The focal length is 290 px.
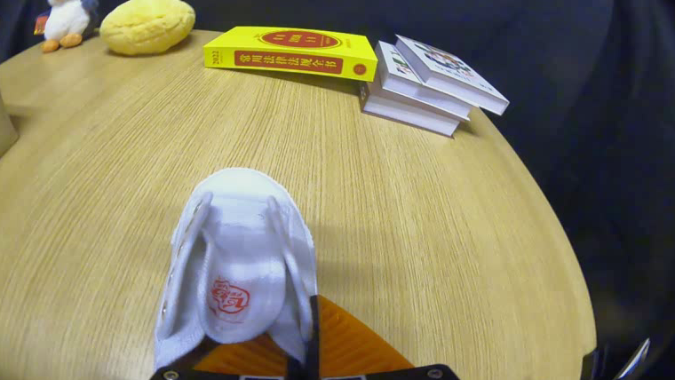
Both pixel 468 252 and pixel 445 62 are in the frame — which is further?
pixel 445 62

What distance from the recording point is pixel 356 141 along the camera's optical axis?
0.330m

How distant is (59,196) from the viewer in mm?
161

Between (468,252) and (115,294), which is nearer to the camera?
(115,294)

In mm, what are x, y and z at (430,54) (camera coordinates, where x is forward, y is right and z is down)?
(441, 169, -267)

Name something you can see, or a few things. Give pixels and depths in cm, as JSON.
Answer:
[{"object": "white shoe", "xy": [236, 264], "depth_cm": 13.5}]

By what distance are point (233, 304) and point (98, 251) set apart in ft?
0.413

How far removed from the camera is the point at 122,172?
0.666 feet

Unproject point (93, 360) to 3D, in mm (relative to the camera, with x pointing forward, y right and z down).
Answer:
(98, -144, 125)

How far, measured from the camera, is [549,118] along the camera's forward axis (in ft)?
2.190

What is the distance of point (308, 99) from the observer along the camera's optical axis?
364 mm

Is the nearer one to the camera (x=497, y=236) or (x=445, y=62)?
(x=497, y=236)

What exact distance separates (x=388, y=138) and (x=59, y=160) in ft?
1.223

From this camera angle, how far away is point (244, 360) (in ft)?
0.280

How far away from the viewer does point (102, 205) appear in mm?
175

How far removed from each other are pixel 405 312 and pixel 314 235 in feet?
0.329

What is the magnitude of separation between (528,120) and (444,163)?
552 millimetres

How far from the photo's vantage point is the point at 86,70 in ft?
0.933
